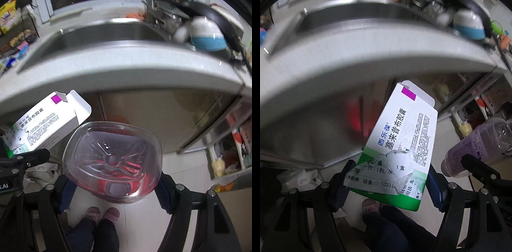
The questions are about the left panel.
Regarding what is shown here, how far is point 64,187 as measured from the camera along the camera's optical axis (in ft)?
0.244

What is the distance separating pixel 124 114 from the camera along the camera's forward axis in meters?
0.278

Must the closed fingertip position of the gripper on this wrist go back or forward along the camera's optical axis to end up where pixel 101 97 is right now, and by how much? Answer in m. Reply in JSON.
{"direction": "forward", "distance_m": 0.082}

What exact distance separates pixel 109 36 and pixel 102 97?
0.416 m

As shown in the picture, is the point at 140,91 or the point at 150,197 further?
the point at 150,197

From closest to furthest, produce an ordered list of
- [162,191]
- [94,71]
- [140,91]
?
[162,191]
[94,71]
[140,91]

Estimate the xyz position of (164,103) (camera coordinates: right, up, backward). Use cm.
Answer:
(8.7, 5.1, -25.6)

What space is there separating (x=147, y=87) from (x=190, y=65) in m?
0.089

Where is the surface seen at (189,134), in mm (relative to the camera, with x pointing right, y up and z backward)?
(288, -35, -475)

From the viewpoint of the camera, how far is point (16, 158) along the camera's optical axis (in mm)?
58

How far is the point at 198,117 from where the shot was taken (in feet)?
1.097

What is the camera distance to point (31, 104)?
17.8 cm

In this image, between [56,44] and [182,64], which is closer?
[182,64]

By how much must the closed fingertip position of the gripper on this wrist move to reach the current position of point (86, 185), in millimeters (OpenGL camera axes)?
(-18, -4, 46)

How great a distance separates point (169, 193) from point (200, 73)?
0.651 ft

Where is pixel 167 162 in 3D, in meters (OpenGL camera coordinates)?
(0.290, -0.242, -0.738)

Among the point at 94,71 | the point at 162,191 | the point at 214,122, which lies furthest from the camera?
the point at 214,122

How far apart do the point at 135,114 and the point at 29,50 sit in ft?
1.287

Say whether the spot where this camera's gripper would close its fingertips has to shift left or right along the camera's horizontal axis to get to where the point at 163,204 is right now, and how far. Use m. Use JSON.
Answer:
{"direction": "right", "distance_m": 0.044}

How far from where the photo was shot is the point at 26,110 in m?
0.191

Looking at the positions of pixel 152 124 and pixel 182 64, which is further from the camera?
pixel 152 124

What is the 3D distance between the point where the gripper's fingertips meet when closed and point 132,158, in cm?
4.1

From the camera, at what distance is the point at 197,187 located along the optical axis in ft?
2.087

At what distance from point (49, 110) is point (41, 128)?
1.9 centimetres

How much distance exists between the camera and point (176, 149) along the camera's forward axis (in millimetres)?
724

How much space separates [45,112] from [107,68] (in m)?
0.102

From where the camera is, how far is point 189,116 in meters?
0.325
